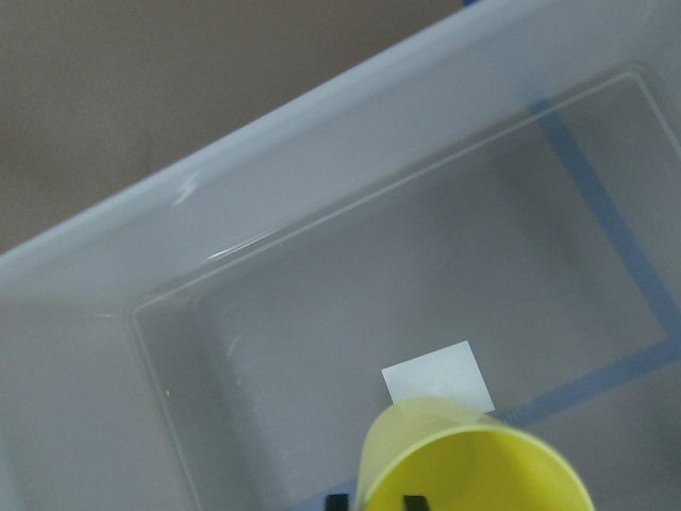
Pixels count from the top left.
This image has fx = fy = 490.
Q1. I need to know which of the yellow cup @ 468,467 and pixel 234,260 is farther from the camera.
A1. Pixel 234,260 is the more distant one.

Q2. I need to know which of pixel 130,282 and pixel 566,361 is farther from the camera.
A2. Pixel 130,282 is the more distant one.

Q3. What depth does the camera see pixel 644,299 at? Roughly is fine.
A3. The camera is 21 cm from pixel 644,299.

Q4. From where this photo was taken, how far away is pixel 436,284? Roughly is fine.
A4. The camera is 23 cm from pixel 436,284.

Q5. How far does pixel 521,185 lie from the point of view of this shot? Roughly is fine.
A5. It's about 23 cm away.

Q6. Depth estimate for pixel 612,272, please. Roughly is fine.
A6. Roughly 22 cm from the viewpoint.

